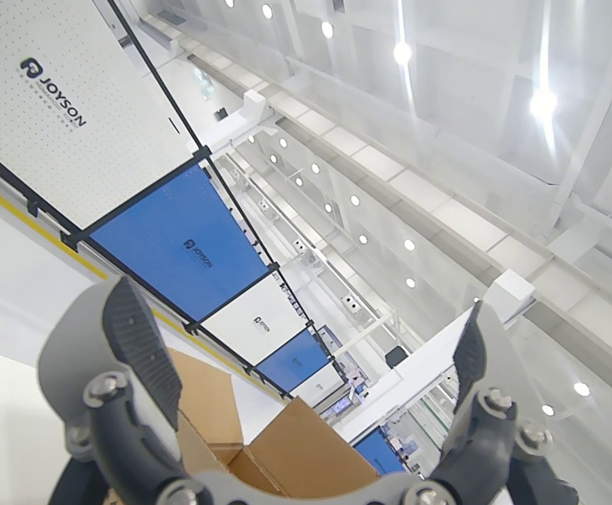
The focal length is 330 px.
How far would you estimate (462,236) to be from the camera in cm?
831.9

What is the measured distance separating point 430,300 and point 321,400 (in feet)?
17.79

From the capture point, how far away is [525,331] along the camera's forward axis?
7.95 m

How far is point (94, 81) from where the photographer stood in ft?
6.16

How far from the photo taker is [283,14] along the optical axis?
10.13 m

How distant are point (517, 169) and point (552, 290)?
9.283 feet

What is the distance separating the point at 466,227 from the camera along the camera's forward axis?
8.42m

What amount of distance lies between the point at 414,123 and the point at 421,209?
2.28 meters

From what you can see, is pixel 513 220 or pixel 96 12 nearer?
pixel 96 12

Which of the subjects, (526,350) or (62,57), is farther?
(526,350)

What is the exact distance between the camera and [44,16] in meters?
1.62

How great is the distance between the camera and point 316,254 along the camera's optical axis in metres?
10.45

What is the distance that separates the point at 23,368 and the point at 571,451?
38.023ft

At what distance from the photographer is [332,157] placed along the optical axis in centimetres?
1102.4

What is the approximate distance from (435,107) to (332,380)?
697.6 cm

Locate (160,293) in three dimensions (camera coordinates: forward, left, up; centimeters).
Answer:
(294.2, 129.7, -36.8)

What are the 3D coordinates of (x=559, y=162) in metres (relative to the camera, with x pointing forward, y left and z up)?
(6.815, -5.223, 1.873)

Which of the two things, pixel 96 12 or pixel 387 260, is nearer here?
pixel 96 12

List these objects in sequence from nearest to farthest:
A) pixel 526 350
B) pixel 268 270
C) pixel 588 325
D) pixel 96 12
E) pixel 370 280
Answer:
pixel 96 12, pixel 268 270, pixel 588 325, pixel 526 350, pixel 370 280

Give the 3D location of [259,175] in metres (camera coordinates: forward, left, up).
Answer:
(11.771, 1.608, 2.652)

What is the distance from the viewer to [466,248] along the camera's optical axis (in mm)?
8938

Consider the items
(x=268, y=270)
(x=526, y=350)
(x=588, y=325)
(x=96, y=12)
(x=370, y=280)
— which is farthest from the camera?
(x=370, y=280)

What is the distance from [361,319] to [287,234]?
3520 mm
